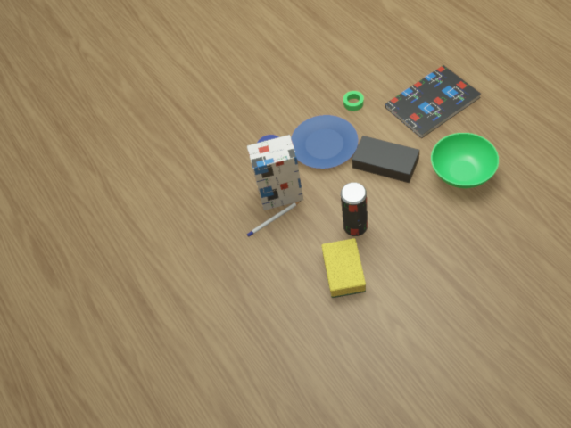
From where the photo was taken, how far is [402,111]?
1670mm

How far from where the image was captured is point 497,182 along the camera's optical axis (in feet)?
5.083

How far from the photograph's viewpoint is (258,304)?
1.454 meters

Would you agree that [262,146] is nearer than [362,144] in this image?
Yes

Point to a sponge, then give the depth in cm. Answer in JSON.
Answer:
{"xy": [343, 268], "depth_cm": 143.6}

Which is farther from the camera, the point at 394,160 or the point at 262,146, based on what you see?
the point at 394,160

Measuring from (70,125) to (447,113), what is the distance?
941 mm

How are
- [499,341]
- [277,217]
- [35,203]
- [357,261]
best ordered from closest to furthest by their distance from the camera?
[499,341] → [357,261] → [277,217] → [35,203]

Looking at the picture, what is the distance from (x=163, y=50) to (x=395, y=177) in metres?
0.755

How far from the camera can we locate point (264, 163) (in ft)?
4.753

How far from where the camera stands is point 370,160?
157.9 cm

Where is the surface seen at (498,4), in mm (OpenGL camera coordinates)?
(561, 554, -1851)

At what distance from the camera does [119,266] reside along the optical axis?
1.543m

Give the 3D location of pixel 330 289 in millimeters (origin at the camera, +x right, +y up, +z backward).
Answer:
(91, -152, -1415)

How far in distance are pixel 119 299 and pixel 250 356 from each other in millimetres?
320

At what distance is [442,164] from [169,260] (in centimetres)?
64.5

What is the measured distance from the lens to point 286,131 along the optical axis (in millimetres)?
1697

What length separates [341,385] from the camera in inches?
52.77
